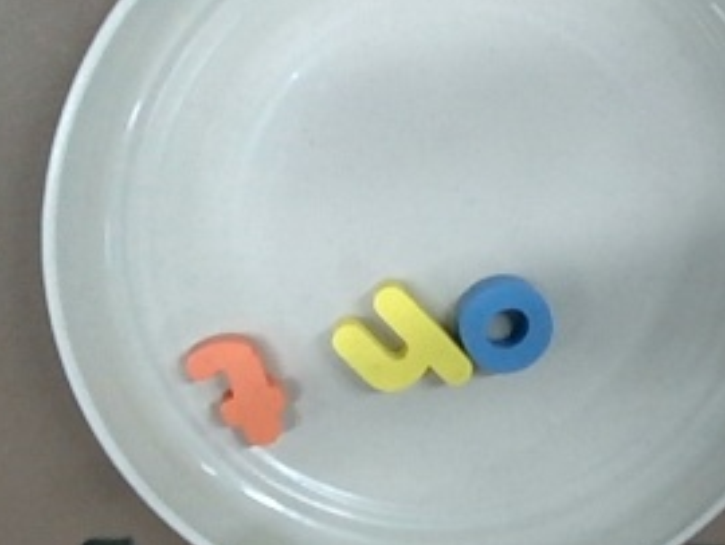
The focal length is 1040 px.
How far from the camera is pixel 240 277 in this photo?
0.892 ft

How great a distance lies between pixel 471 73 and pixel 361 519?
0.122m

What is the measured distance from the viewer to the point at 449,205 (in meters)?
0.272

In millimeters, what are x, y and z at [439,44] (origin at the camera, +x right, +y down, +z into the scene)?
(20, -58, 261)

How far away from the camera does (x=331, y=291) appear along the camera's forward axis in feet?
0.902

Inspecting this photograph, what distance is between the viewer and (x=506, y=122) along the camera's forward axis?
26.7 cm

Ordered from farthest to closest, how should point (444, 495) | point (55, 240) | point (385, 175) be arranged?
point (444, 495) > point (385, 175) > point (55, 240)

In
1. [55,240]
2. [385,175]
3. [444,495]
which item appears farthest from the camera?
[444,495]

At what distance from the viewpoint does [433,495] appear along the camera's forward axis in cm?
28.9

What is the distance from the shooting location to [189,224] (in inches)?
10.47

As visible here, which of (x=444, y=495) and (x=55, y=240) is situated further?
(x=444, y=495)

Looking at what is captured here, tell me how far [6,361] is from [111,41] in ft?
0.303

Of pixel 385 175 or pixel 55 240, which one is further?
pixel 385 175

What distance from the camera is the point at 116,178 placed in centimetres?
25.4

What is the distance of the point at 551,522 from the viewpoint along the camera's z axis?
0.944 feet

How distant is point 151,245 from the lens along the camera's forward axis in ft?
0.864

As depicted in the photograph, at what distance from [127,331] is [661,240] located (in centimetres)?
14.1

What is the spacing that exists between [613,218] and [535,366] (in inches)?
1.80

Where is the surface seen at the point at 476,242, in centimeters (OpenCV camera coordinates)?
(3.1, -0.8, 27.4)

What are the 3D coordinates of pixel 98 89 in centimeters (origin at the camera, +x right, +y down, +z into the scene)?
(-5.9, -4.1, 24.0)

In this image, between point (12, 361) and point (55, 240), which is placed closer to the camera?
point (55, 240)

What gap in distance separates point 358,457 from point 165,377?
0.056 m
